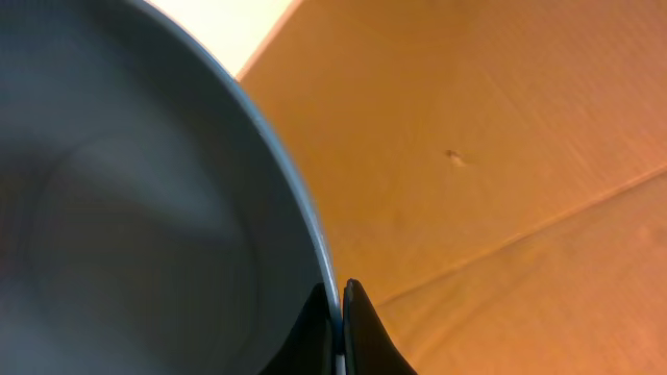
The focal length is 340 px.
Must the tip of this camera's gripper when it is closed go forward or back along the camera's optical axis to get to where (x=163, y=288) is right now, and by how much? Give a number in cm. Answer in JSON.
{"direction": "forward", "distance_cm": 5.4}

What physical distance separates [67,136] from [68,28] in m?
0.05

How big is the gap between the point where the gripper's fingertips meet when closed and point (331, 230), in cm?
40.5

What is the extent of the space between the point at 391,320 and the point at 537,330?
0.587ft

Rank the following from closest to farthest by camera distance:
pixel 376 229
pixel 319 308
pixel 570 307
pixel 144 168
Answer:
1. pixel 319 308
2. pixel 144 168
3. pixel 570 307
4. pixel 376 229

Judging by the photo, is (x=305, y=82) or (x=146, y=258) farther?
(x=305, y=82)

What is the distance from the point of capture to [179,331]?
0.491ft

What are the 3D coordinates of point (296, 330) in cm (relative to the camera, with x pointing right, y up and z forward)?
(-0.7, -2.9, 6.7)

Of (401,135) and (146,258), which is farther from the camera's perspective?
(401,135)

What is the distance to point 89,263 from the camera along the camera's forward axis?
0.15 metres

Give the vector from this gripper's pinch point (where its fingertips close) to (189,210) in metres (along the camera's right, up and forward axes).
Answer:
(-0.059, 0.024, 0.046)

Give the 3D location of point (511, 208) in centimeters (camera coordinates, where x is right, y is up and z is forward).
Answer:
(20.1, -2.6, 37.3)

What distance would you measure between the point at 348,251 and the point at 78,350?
0.36 meters

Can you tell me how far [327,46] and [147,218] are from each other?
0.37 m

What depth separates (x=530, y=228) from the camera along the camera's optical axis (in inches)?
14.44

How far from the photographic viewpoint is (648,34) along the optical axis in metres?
0.30

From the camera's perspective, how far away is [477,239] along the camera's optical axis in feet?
1.30

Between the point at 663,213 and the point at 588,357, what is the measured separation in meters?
0.17

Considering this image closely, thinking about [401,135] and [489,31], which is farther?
[401,135]

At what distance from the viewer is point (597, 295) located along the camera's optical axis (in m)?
0.35

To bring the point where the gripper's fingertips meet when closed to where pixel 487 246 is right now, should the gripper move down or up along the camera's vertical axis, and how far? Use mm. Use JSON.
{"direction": "down", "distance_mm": 36}

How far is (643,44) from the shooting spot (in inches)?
11.86

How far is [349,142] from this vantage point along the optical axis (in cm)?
45.7

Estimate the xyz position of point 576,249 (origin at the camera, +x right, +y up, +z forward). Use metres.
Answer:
(0.258, -0.067, 0.350)

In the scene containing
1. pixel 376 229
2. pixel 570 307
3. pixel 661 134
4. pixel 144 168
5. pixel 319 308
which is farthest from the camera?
pixel 376 229

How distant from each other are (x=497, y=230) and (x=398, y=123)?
0.559 ft

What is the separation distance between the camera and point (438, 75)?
38.7cm
